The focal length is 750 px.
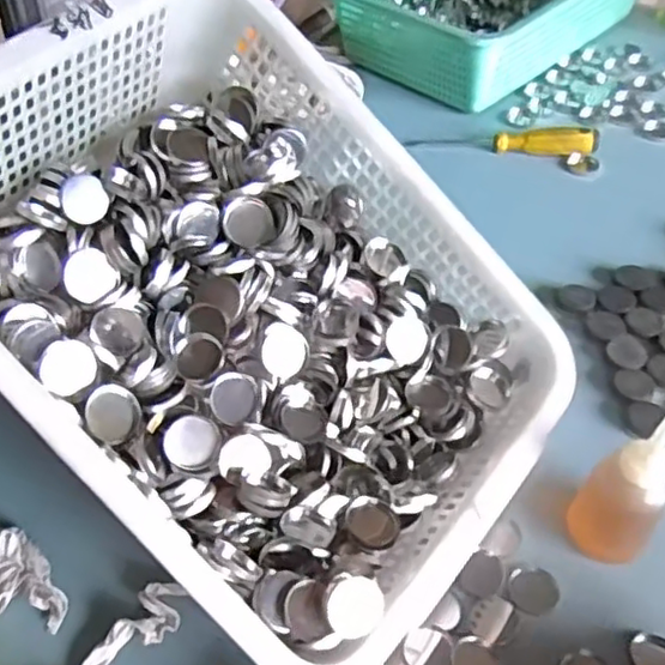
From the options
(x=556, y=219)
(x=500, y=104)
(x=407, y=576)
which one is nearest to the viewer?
(x=407, y=576)

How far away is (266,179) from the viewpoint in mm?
551

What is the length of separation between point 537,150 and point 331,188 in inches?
14.96

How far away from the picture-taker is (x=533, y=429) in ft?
1.80

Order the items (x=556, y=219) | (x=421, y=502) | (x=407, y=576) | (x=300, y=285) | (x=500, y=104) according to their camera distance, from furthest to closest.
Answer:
(x=500, y=104)
(x=556, y=219)
(x=300, y=285)
(x=421, y=502)
(x=407, y=576)

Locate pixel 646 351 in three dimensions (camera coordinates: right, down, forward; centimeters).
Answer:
(27.0, 1.8, 68.0)

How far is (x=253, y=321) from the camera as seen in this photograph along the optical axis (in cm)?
55.7

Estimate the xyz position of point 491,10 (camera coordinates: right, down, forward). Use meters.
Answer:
(0.225, -0.462, 1.124)

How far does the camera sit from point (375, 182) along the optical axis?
588 mm

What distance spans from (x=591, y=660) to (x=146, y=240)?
408 millimetres

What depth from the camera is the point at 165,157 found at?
0.55m

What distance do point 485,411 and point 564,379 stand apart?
0.06 m

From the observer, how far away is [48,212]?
504 mm

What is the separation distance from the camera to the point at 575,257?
0.86 metres

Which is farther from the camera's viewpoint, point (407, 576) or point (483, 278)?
point (483, 278)

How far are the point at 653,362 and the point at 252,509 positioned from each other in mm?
392

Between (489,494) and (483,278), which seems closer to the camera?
(489,494)

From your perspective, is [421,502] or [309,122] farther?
[309,122]

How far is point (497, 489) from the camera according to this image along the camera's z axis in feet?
1.70

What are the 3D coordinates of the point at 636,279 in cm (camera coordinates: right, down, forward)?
(28.3, -4.8, 73.8)

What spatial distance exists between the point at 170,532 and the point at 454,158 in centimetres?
62.8

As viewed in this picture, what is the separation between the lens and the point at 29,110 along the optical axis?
1.619 feet

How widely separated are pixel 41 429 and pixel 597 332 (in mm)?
500
